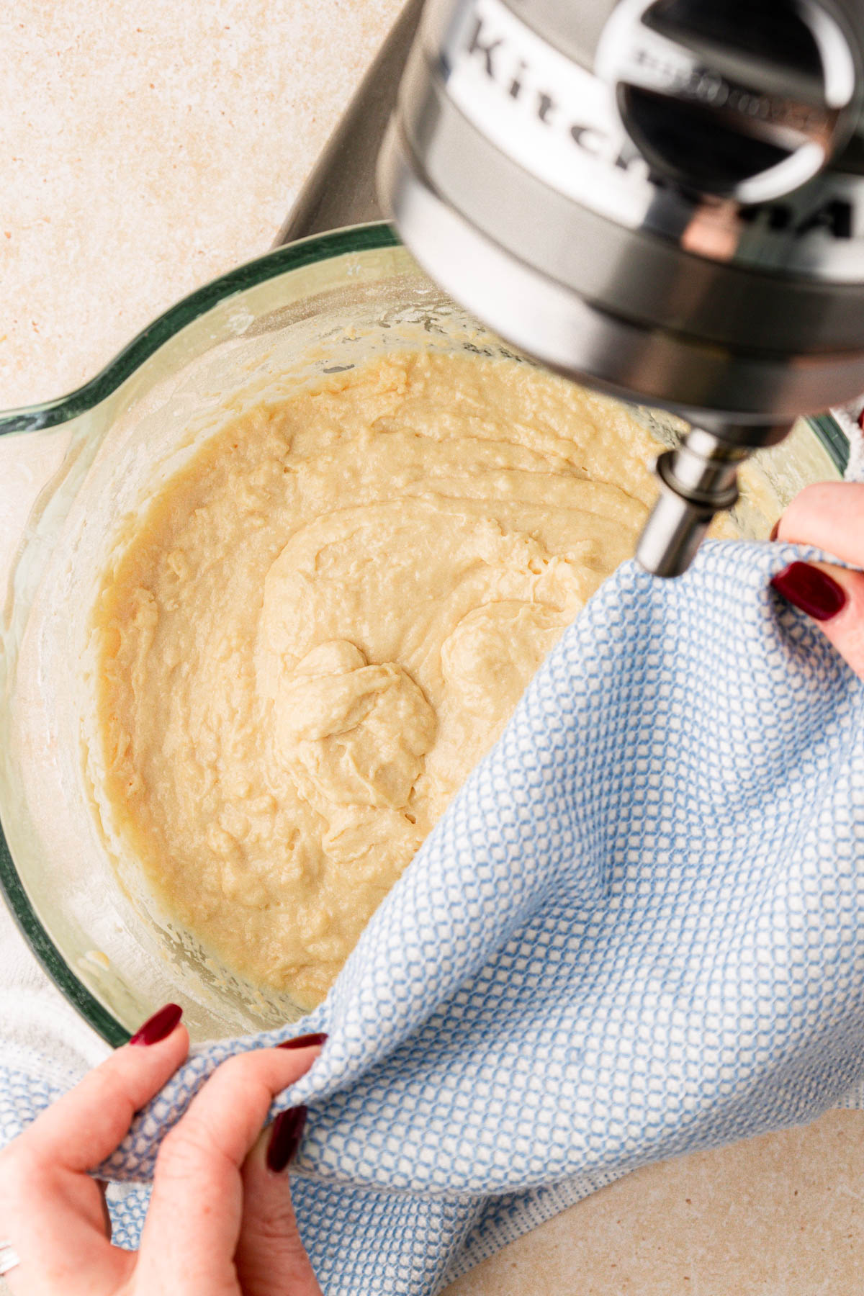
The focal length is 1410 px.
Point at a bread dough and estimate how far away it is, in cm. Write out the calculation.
Pixel: (345, 636)
Endpoints: (163, 901), (531, 367)
Size in the image = sqrt((531 - 163)^2 + (901 - 367)^2) = 649 px
Actual size: about 17.5 cm
Depth = focal length * actual size / size in the image = 1410 * 17.5 / 649 = 38.0 cm
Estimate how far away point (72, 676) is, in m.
0.376
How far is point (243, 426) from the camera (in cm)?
38.9
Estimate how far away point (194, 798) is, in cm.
38.1
